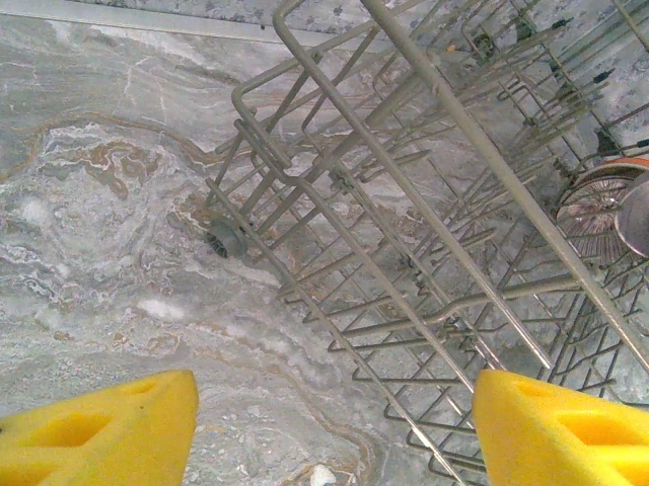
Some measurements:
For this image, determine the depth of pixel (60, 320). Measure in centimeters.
26.5cm
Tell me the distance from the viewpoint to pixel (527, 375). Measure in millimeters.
437mm
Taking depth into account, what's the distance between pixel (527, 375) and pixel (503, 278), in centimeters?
10.9cm
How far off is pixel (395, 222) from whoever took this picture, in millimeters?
419mm
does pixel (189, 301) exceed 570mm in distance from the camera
no
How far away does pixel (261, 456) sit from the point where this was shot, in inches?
11.6in
